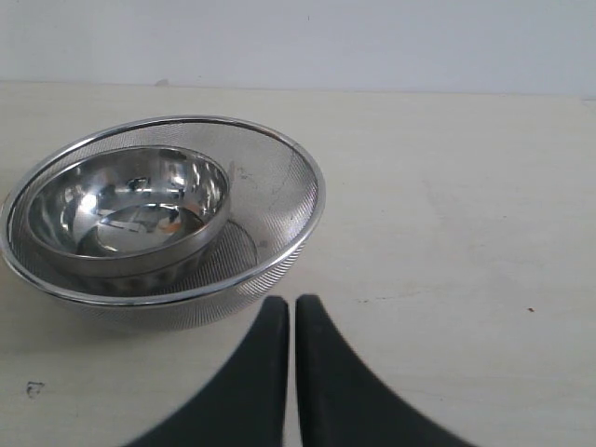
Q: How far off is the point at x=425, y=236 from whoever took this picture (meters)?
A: 0.389 m
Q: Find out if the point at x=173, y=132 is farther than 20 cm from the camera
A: Yep
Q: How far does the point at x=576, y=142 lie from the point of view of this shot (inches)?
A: 20.5 in
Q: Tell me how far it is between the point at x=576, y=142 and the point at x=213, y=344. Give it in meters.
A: 0.460 m
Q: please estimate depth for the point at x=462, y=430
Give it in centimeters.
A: 25.9 cm
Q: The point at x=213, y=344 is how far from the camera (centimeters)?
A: 30.2 cm
